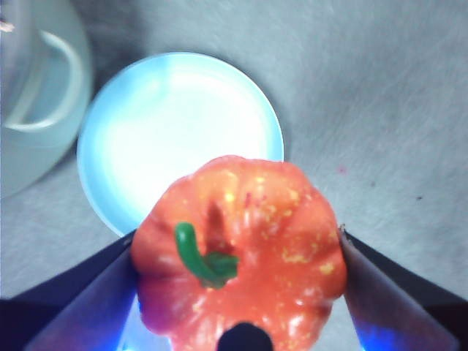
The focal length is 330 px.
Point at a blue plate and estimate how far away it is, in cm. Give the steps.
Position in the image: (176, 111)
Edge pixels: (79, 172), (258, 88)
Size in pixels = sqrt((258 - 79)**2 + (172 - 88)**2) = 198 px
Real size ~ 19.4 cm
Distance = focal length * real size / size in pixels = 330 * 19.4 / 198 = 32.3 cm
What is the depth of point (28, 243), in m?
0.342
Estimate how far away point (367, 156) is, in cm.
35.9
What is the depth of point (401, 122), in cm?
36.1
